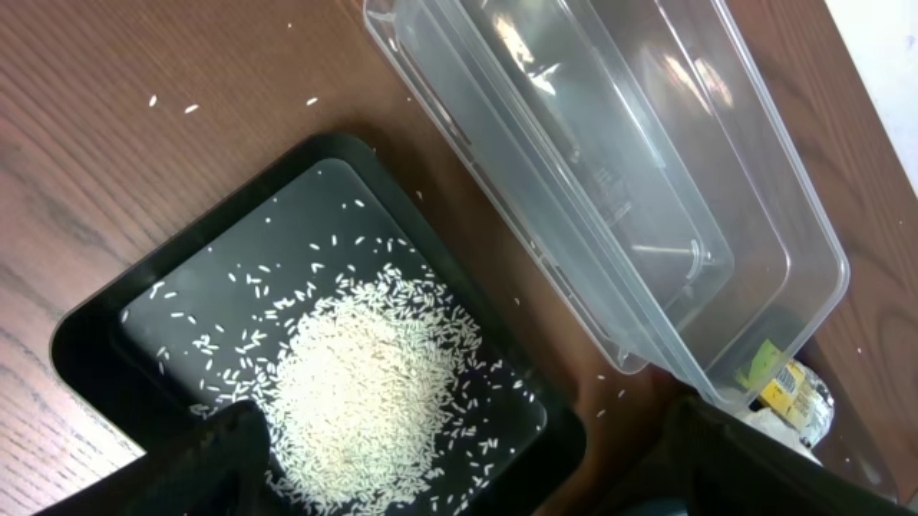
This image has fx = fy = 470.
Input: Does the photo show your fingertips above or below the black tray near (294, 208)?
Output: The fingertips appear below the black tray near (294, 208) in the photo.
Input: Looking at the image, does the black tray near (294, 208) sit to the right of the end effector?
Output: No.
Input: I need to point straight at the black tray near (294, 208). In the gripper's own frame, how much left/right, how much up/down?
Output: Move the gripper 10.1 centimeters to the left and 2.4 centimeters down.
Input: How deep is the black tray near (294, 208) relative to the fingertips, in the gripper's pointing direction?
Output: Roughly 19.5 centimeters ahead of the tips.
